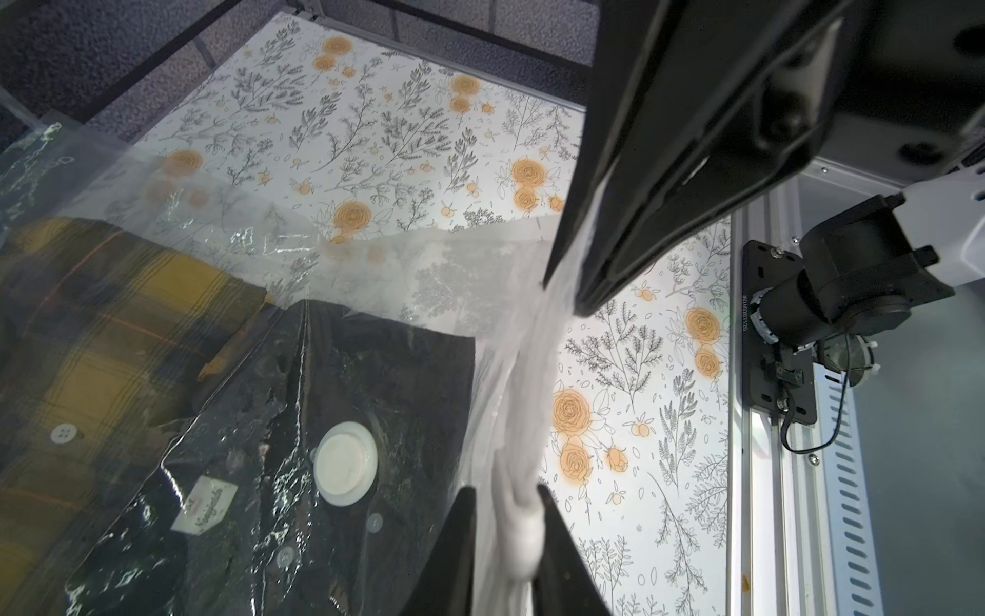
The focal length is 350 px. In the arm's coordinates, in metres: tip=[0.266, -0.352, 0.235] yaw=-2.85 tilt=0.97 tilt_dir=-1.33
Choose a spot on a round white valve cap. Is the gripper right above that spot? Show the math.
Round white valve cap: pixel (343, 458)
Where the gripper would land: (497, 501)
Offset right in the picture ~ -0.100 m
Offset up in the picture ~ 0.028 m
Picture right, in the arm's axes = (cos(yaw), sin(yaw)) = (cos(-2.85), sin(-2.85)) = (-0.958, -0.287)
Picture up, in the arm's axes = (-sin(yaw), cos(yaw)) = (0.287, -0.958)
Move = offset right * picture right + offset up * picture up = -0.100 * (-0.958, -0.287) + 0.028 * (0.287, -0.958) = (0.104, 0.002) m
New position = tip + move = (0.266, -0.352) + (0.104, 0.002) = (0.370, -0.350) m
Length of the move = sqrt(0.104**2 + 0.002**2) = 0.104 m
Lined up (within 0.02 m)? 0.104 >= 0.02, so no
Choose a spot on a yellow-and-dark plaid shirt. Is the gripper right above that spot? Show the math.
Yellow-and-dark plaid shirt: pixel (118, 315)
Where the gripper would land: (497, 501)
Offset right in the picture ~ -0.274 m
Offset up in the picture ~ 0.116 m
Picture right, in the arm's axes = (cos(yaw), sin(yaw)) = (cos(-2.85), sin(-2.85)) = (-0.958, -0.287)
Picture up, in the arm's axes = (-sin(yaw), cos(yaw)) = (0.287, -0.958)
Move = offset right * picture right + offset up * picture up = -0.274 * (-0.958, -0.287) + 0.116 * (0.287, -0.958) = (0.296, -0.032) m
New position = tip + move = (0.266, -0.352) + (0.296, -0.032) = (0.562, -0.384) m
Length of the move = sqrt(0.296**2 + (-0.032)**2) = 0.298 m
Lined up (within 0.02 m)? 0.298 >= 0.02, so no
